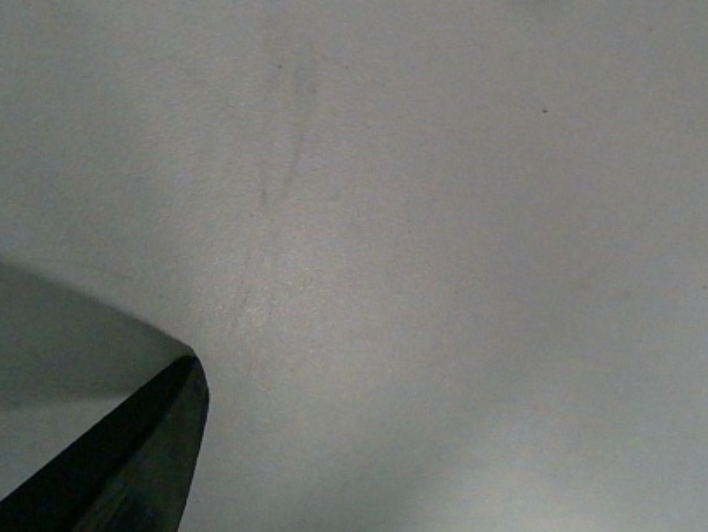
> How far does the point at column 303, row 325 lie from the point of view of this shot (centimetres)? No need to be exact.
Approximately 11 cm
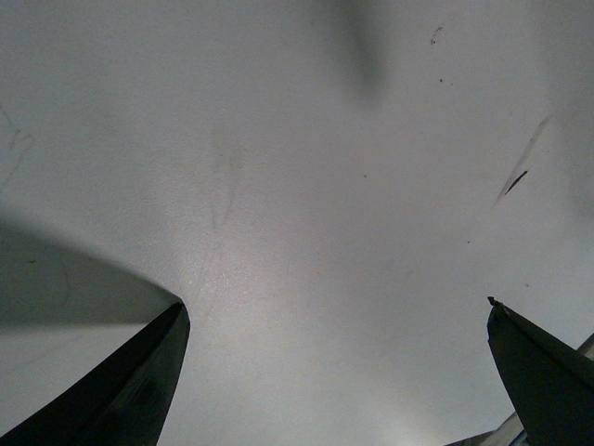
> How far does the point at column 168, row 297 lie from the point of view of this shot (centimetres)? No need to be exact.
Approximately 9 cm
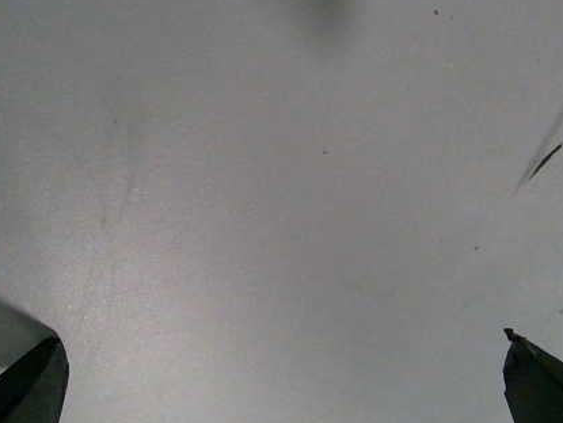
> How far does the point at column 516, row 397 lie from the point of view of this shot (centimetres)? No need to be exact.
Approximately 10 cm
